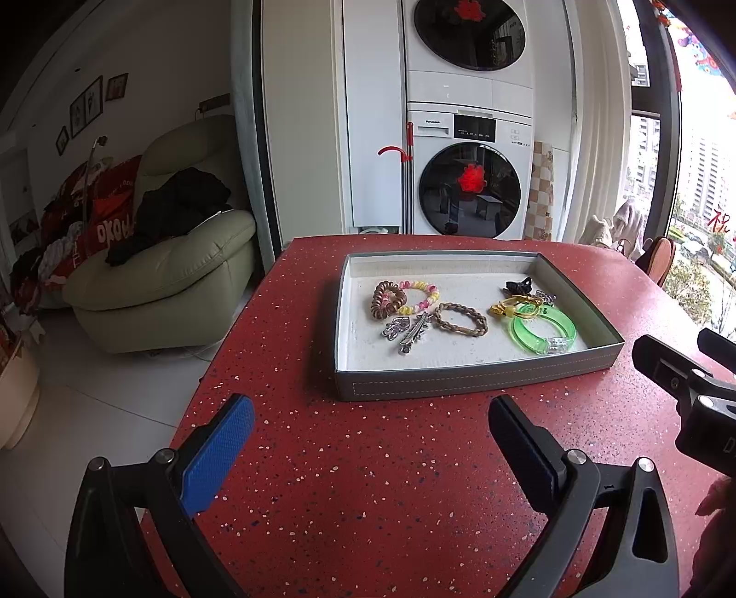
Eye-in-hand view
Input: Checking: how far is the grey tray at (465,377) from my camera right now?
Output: The grey tray at (465,377) sits about 20.8 centimetres away.
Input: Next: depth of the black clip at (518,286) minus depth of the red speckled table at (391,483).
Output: My estimate is 15.2 centimetres.
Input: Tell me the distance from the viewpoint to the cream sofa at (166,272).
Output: The camera is 73.9 centimetres from the cream sofa at (166,272).
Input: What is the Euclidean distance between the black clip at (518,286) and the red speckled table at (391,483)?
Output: 27.0 centimetres or so.
